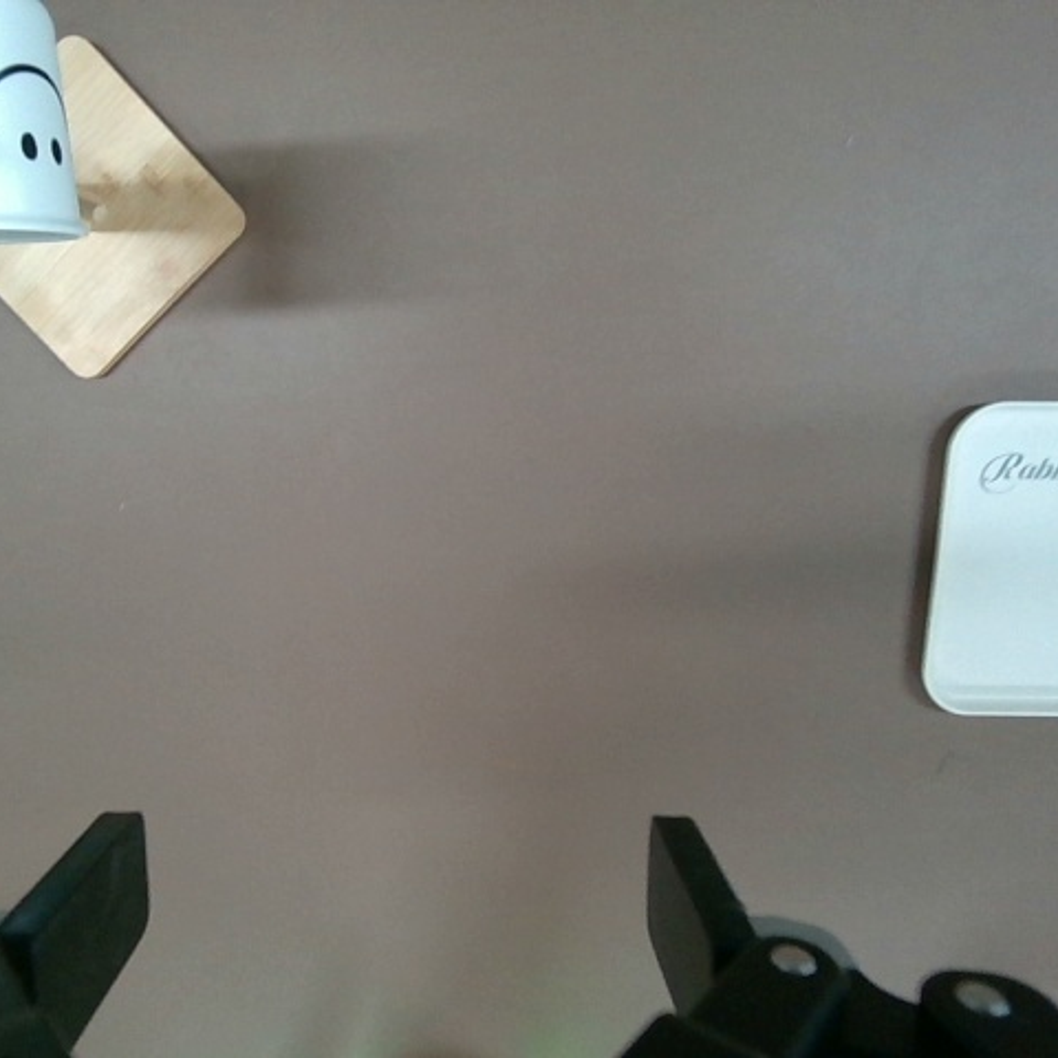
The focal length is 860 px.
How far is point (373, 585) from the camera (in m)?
0.616
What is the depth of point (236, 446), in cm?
60.2
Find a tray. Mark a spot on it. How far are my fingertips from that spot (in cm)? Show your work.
Where the fingertips would meet: at (398, 861), depth ≈ 16.4 cm
Tray: at (1043, 552), depth ≈ 58.6 cm
Forward = object depth - fingertip depth = 58.6 - 16.4 = 42.2 cm
Right of the fingertips ≈ 42.0 cm
Down from the fingertips ≈ -5.3 cm
Distance = √(forward² + right² + down²) = √(42.2² + 42.0² + (-5.3)²) = 59.8 cm
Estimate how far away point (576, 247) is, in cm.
56.6
